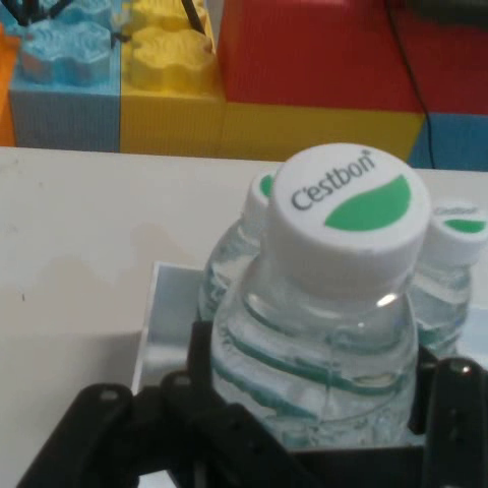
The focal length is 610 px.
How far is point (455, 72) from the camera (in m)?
0.848
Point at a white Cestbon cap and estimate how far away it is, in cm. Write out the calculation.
Location: (460, 228)
Edge pixels: (450, 265), (467, 200)
Size in pixels = sqrt((467 - 450)**2 + (265 - 200)**2) = 67 px
Physical size ~ 3.4 cm
Distance = focal length * physical size / size in pixels = 610 * 3.4 / 67 = 31.0 cm
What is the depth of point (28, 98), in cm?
85.8
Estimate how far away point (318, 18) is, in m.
0.785
